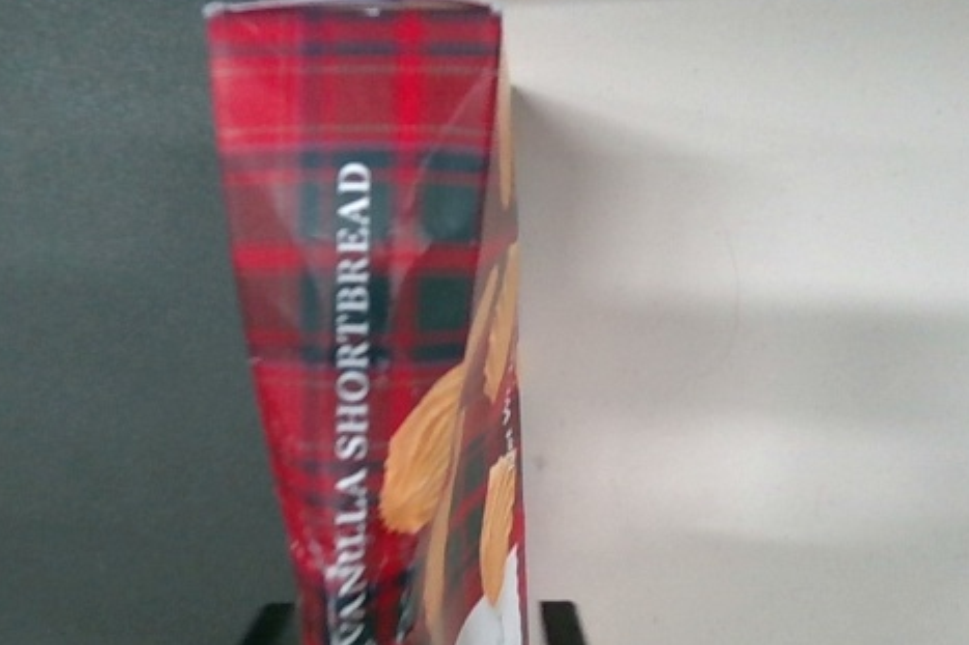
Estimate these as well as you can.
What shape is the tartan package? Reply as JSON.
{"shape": "rectangular box"}
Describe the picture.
A red tartan box of vanilla shortbread sits between a dark grey area and a pale surface, with two dark tips at the bottom edge.
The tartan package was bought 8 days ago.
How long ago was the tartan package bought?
It was bought 8 days ago.
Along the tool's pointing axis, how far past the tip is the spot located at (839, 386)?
about 60 mm
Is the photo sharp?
No, the photo is somewhat soft and blurry.
